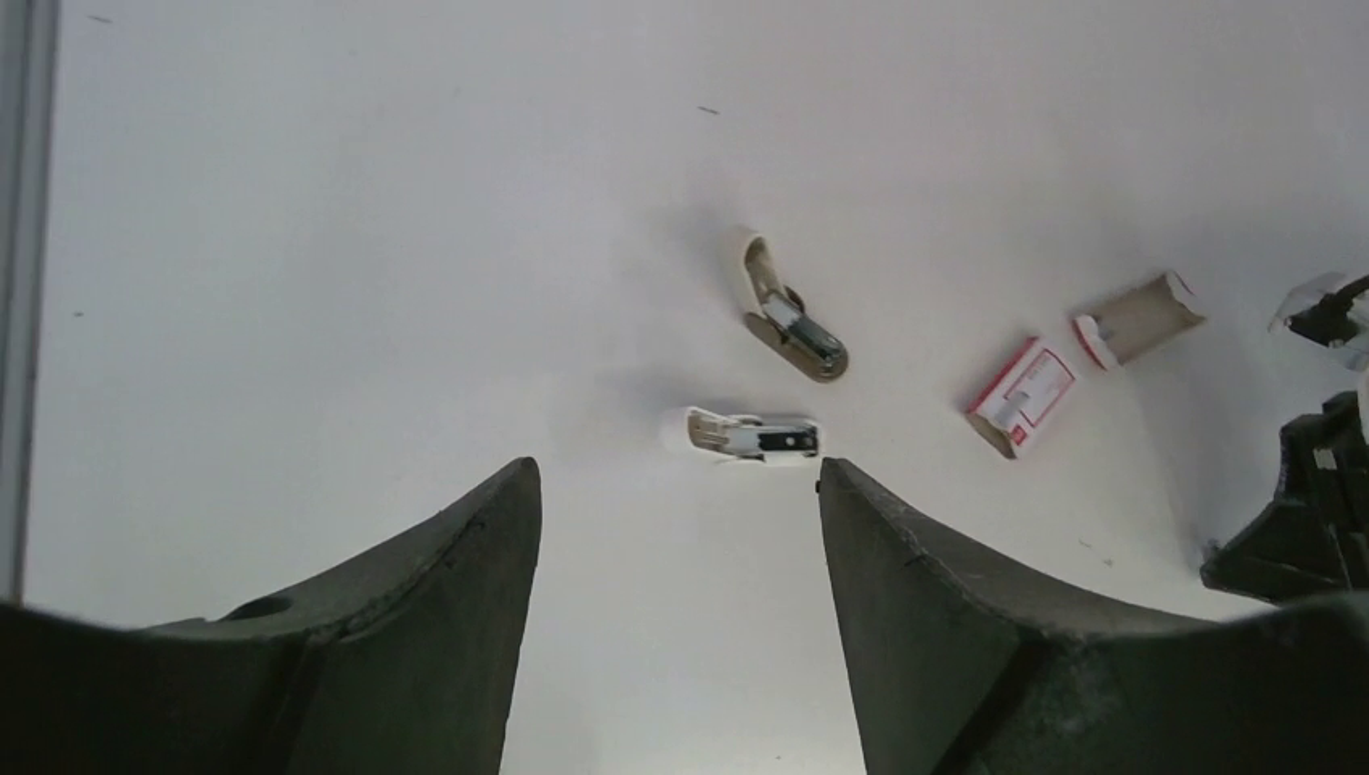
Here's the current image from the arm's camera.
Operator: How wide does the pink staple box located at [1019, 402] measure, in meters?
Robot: 0.04m
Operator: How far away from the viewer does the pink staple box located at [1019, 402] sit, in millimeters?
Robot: 401mm
